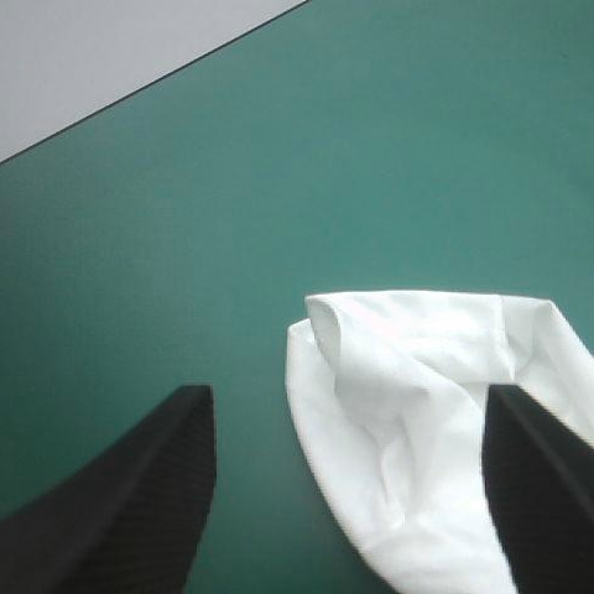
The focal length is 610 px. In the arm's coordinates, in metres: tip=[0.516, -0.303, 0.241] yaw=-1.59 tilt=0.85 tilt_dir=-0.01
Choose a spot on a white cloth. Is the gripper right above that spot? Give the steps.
White cloth: pixel (391, 370)
Spot straight below the gripper: (357, 514)
Offset right in the picture ≈ 0.017 m
Offset up in the picture ≈ 0.059 m
Picture right, in the arm's axes = (cos(yaw), sin(yaw)) = (cos(-1.59), sin(-1.59)) = (-0.019, -1.000)
Picture up, in the arm's axes = (-sin(yaw), cos(yaw)) = (1.000, -0.019)
Move = offset right · picture right + offset up · picture up = 0.017 · (-0.019, -1.000) + 0.059 · (1.000, -0.019) = (0.059, -0.018) m
Target = tip + move = (0.516, -0.303) + (0.059, -0.018) = (0.575, -0.321) m
Distance to move = √(0.059² + (-0.018)²) = 0.062 m
Lined up (within 0.02 m)? 0.062 ≥ 0.02, so no
